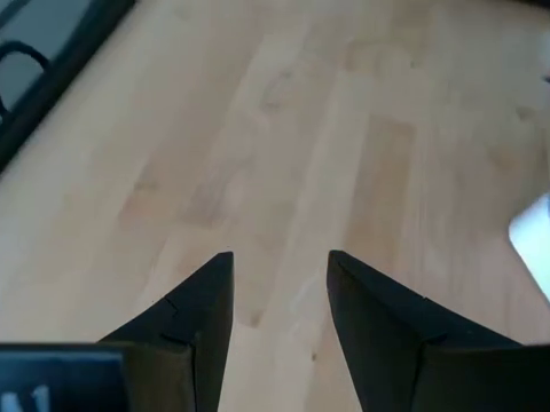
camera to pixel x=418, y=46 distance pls about 46.6 cm
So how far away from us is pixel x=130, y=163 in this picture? about 33.4 cm
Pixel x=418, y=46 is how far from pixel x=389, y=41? about 3.7 cm
